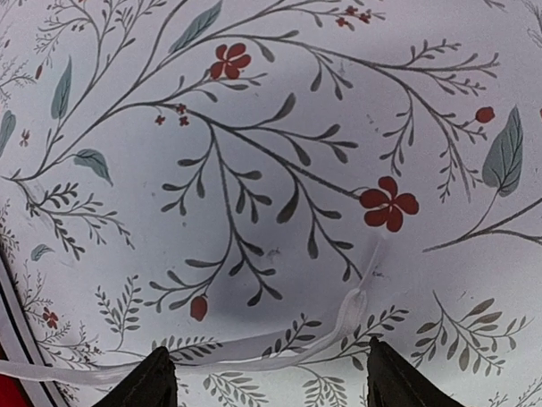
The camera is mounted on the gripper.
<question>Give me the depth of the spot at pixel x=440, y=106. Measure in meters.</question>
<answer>0.089 meters</answer>
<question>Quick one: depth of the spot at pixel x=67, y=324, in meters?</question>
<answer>0.129 meters</answer>
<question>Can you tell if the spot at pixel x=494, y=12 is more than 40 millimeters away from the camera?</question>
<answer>Yes</answer>
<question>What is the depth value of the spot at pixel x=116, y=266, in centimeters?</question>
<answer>11.8 centimeters</answer>
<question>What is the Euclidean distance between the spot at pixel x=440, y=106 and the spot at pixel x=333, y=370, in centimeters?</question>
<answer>10.3 centimeters</answer>
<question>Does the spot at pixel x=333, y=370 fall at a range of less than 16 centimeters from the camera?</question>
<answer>Yes</answer>
